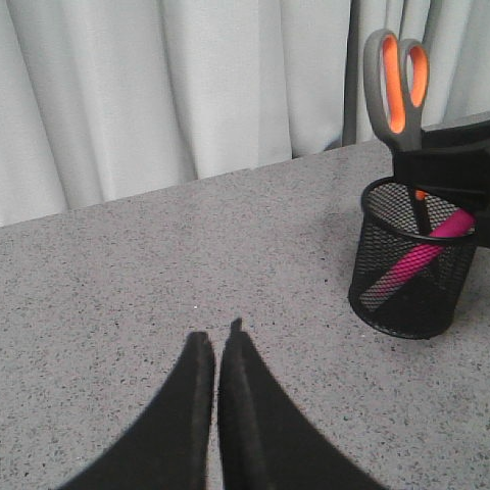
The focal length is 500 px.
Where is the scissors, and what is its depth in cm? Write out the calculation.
Pixel: (399, 130)
Opposite edges: (396, 36), (396, 152)
Size in the image = 152 - 36 = 116 px
Physical size: about 7.2 cm
Depth = focal length * physical size / size in the image = 500 * 7.2 / 116 = 31.0 cm
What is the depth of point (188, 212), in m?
0.538
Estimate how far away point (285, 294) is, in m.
0.429
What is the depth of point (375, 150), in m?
0.648
